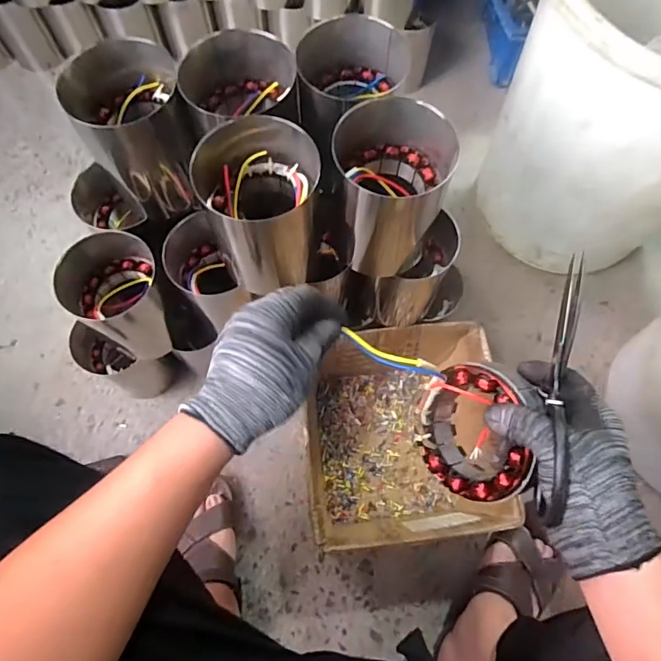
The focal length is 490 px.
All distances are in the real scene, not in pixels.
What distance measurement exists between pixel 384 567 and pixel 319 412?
0.263m

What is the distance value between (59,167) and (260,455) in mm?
752

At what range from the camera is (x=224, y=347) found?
382mm

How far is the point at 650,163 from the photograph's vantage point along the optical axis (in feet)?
2.068

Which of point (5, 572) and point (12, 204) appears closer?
point (5, 572)

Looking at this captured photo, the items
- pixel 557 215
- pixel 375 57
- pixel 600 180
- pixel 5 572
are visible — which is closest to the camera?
pixel 5 572

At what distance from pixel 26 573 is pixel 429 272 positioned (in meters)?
0.541

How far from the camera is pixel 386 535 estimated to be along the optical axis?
67.8 centimetres

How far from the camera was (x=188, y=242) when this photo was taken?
69.8 cm

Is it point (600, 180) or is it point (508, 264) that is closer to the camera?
point (600, 180)

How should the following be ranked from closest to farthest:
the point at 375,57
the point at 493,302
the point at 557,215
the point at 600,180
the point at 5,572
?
the point at 5,572 < the point at 375,57 < the point at 600,180 < the point at 557,215 < the point at 493,302

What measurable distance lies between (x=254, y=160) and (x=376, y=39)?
7.95 inches

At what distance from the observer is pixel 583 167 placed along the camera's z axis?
2.230 feet

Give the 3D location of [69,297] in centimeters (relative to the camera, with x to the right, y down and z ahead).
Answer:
(-33.4, -4.2, 62.8)

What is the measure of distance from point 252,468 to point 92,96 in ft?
1.911

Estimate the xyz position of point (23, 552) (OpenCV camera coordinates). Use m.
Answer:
(-0.193, 0.139, 0.308)

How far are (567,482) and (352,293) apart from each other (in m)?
0.456

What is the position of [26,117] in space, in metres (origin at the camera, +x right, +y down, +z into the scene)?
(-0.703, -0.492, 1.131)

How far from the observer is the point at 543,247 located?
0.866m

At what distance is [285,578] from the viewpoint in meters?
0.764

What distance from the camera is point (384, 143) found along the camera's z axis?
21.56 inches

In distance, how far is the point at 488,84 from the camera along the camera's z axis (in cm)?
111.9

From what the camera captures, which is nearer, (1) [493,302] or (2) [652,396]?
(2) [652,396]
